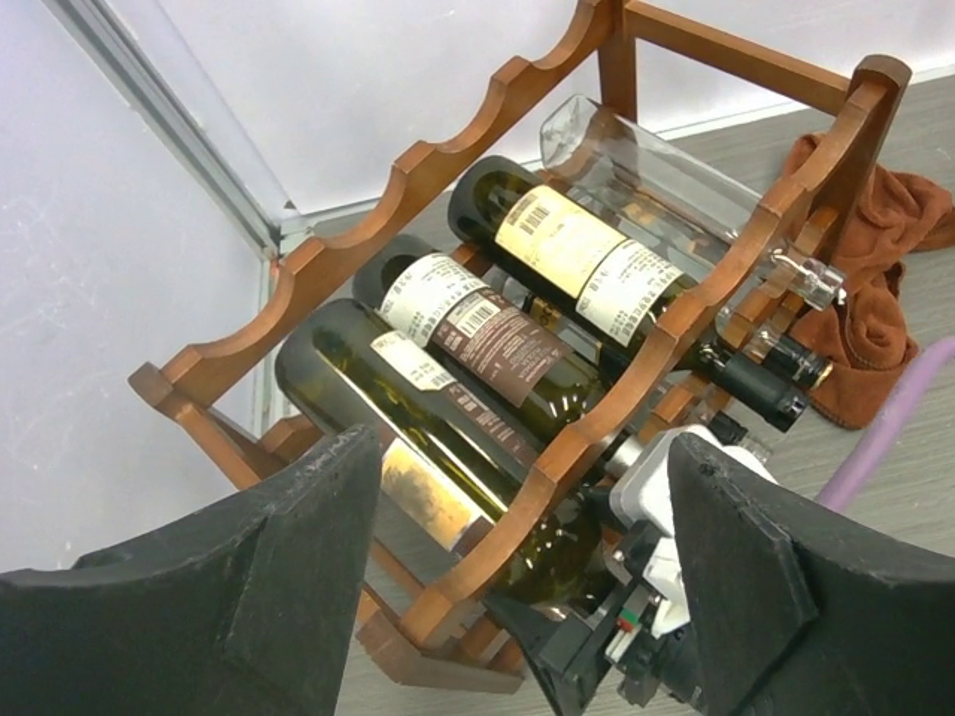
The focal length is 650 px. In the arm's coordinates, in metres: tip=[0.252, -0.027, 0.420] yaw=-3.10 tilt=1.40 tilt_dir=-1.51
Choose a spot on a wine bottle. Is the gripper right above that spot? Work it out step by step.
Wine bottle: at (358, 376)
Spot straight below the gripper: (611, 646)
Offset right in the image: about -0.127 m
Offset up in the image: about 0.122 m
Image right, in the arm's axes = (cos(yaw), sin(yaw)) = (cos(-3.10), sin(-3.10)) = (-0.999, -0.042)
Image up, in the arm's axes = (-sin(yaw), cos(yaw)) = (0.042, -0.999)
Move = offset right * image right + offset up * image up = -0.127 * (-0.999, -0.042) + 0.122 * (0.042, -0.999) = (0.132, -0.117) m
Target = tip + move = (0.252, -0.027) + (0.132, -0.117) = (0.384, -0.144) m
Distance to move = sqrt(0.132^2 + (-0.117)^2) = 0.176 m
Lined up (within 0.02 m)? 0.176 >= 0.02, so no
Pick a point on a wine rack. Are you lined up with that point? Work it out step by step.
Wine rack: at (433, 652)
Spot straight below the gripper: (611, 646)
Offset right in the image: about -0.071 m
Offset up in the image: about -0.027 m
Image right, in the arm's axes = (cos(yaw), sin(yaw)) = (cos(-3.10), sin(-3.10)) = (-0.999, -0.042)
Image up, in the arm's axes = (-sin(yaw), cos(yaw)) = (0.042, -0.999)
Move = offset right * image right + offset up * image up = -0.071 * (-0.999, -0.042) + (-0.027) * (0.042, -0.999) = (0.070, 0.030) m
Target = tip + move = (0.252, -0.027) + (0.070, 0.030) = (0.322, 0.003) m
Distance to move = sqrt(0.070^2 + 0.030^2) = 0.076 m
Lined up (within 0.02 m)? 0.076 >= 0.02, so no
